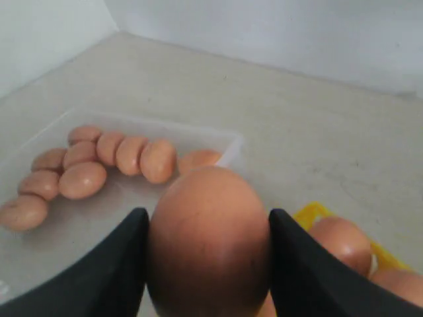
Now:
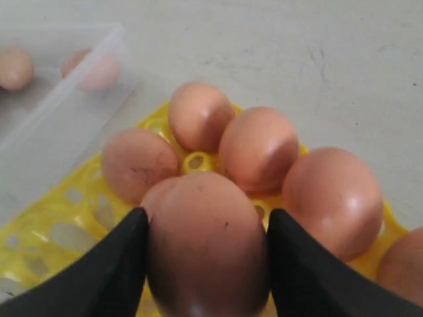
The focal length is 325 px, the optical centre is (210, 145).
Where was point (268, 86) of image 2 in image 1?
[385, 207]
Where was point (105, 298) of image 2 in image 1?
on the gripper
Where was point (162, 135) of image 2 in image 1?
hidden
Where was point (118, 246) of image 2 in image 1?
on the gripper
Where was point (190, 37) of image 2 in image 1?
[294, 139]
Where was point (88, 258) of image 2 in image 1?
on the gripper
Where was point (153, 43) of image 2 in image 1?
[257, 140]
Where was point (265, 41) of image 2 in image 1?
[375, 156]
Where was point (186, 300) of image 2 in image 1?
moved
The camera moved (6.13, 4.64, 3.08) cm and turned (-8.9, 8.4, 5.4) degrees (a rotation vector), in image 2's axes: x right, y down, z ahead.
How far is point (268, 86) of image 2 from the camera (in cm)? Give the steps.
Same point in image 1: (385, 207)
Lens distortion: small
With the camera's turn undone = (385, 207) rotated by (8.9, -8.4, -5.4) degrees = (328, 140)
Disparity in x = 328 - 268 = 60 px
Pixels from centre = 328 - 210 = 118 px
Depth = (focal length × move right - pixels from centre × move ahead) / disparity = (325 × 6.13 - 118 × 3.08) / 60 = (1992.25 - 363.44) / 60 = 1628.81 / 60 = 27.1 cm
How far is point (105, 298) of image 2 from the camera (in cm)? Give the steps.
Same point in image 1: it moves with the camera, so can't triangulate
Depth by eye ≈ 7.3 cm
